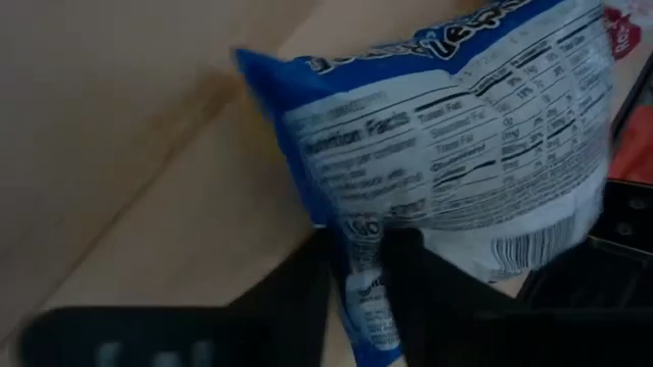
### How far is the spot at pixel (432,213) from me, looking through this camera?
9.6 centimeters

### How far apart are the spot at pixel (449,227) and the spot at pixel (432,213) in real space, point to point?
0.9 centimeters

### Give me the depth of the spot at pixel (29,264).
7.8 centimeters

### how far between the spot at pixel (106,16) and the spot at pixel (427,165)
8.7 centimeters

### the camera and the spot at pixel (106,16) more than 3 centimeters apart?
Yes

